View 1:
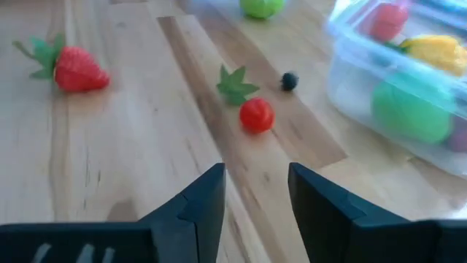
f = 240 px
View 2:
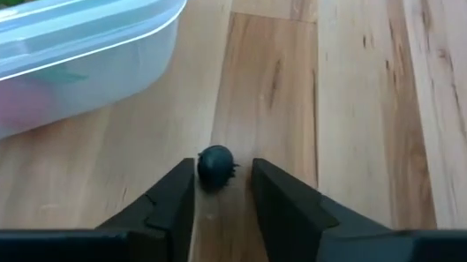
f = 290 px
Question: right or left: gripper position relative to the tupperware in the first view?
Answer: Left

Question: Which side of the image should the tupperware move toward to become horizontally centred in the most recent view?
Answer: Right

